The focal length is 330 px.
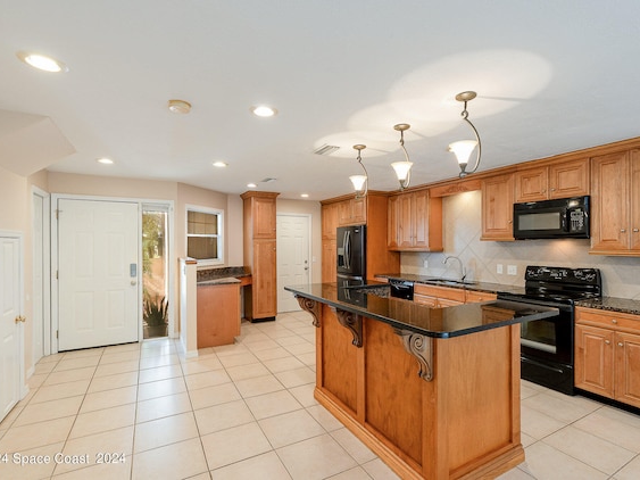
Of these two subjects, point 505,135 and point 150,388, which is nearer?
point 505,135

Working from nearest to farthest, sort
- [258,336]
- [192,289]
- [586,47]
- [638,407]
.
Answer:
[586,47], [638,407], [192,289], [258,336]

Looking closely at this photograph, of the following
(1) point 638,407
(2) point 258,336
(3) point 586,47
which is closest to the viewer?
(3) point 586,47

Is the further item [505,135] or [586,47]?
[505,135]

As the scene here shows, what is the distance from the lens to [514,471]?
6.79ft

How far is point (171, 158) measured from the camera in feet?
12.2

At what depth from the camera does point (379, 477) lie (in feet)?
6.72

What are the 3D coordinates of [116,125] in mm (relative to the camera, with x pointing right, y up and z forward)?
(-1621, 913, 2698)

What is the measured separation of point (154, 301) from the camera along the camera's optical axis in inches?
209

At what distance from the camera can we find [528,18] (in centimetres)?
134

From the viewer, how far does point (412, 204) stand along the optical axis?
17.7 ft

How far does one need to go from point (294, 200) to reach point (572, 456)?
5.77 metres

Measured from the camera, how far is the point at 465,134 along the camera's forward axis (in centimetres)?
278

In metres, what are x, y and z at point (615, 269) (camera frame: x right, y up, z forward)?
(2.96, -0.29, 3.21)

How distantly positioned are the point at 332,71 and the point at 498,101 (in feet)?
3.77

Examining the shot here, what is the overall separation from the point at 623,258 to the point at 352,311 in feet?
9.70

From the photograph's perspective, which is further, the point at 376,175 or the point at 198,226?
the point at 198,226

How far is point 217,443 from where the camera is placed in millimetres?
2465

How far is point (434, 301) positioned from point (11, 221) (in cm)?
464

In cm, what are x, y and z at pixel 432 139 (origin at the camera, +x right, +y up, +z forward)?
(101, 90, 291)

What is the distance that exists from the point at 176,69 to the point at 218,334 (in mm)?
3775

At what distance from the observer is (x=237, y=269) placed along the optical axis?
6.30m

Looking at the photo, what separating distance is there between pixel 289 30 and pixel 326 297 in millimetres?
1784
